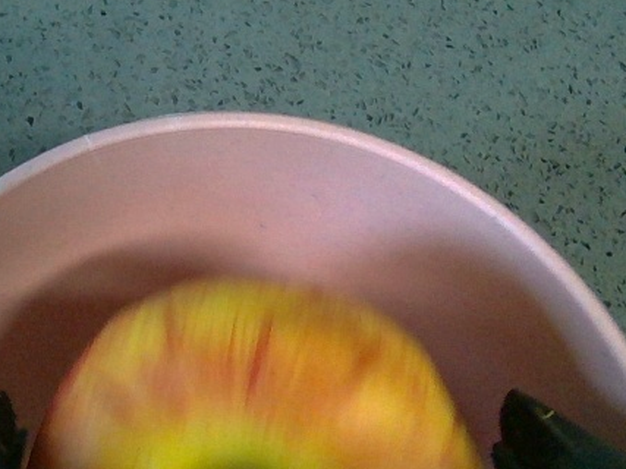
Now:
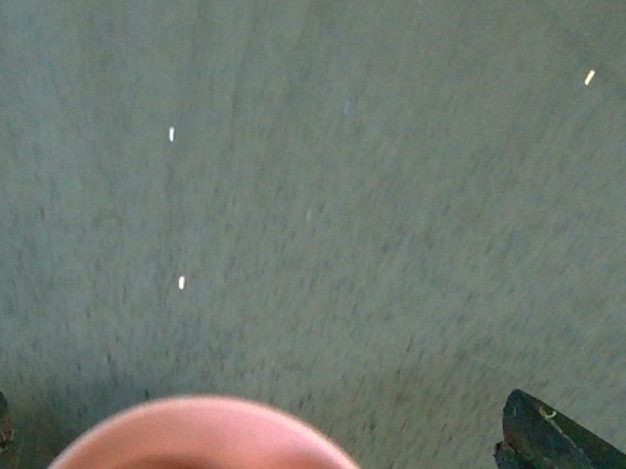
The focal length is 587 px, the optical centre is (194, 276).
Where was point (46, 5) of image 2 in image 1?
out of view
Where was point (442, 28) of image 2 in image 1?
out of view
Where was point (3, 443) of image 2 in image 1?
on the gripper
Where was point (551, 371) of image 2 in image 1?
out of view
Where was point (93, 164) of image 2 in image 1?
out of view
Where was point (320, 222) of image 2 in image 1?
out of view
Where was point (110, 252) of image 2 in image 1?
out of view
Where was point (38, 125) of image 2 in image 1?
out of view
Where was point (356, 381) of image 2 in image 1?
[484, 143]
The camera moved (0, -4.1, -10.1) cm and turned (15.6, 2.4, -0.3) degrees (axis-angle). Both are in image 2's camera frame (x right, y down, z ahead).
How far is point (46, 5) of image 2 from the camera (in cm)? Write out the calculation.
Match in image 1: out of view, so can't triangulate
Estimated depth ~ 40.8 cm
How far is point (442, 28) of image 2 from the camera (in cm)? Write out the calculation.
Match in image 1: out of view, so can't triangulate
Estimated depth ~ 45.4 cm
